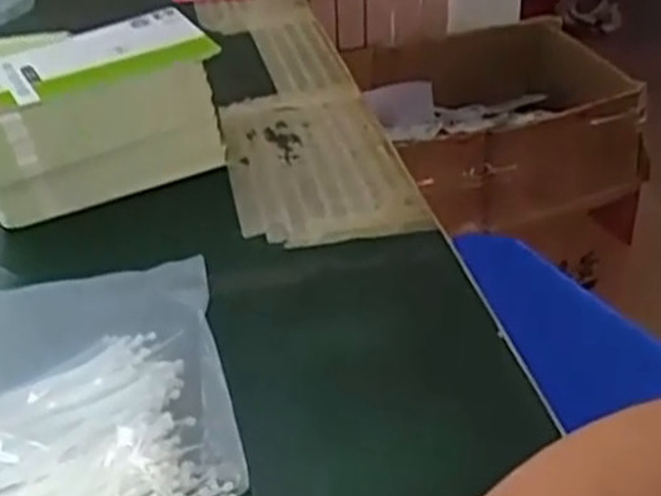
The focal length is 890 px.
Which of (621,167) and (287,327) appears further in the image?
(621,167)

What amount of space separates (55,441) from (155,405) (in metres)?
0.06

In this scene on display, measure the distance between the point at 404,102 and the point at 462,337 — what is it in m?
0.97

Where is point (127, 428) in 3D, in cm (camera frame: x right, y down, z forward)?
(-10.5, 9.3, 44.8)

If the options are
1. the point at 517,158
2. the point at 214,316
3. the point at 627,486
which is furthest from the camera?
the point at 517,158

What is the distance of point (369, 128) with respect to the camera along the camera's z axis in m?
0.70

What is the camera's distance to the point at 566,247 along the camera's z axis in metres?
1.38

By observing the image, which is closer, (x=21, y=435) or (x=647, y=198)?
(x=21, y=435)

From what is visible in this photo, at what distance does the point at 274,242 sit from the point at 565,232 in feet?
2.77

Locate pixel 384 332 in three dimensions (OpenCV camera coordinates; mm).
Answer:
(32, 50, 535)

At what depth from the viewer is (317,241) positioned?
605mm

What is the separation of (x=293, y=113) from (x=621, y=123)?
25.82 inches

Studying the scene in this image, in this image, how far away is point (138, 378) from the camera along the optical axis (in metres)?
0.48

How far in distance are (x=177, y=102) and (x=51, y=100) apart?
0.09m

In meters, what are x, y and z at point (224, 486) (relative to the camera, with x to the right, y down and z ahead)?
(-0.051, 0.116, 0.425)

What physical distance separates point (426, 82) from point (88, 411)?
1032 millimetres

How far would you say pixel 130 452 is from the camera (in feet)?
1.41

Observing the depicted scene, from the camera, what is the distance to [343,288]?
1.832ft

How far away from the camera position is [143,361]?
0.50 metres

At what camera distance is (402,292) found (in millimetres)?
557

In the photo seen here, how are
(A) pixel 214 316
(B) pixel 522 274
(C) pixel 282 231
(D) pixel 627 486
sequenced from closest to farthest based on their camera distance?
(D) pixel 627 486 → (A) pixel 214 316 → (C) pixel 282 231 → (B) pixel 522 274

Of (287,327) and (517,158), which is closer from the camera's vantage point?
(287,327)

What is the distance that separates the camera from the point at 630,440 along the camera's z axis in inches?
14.01
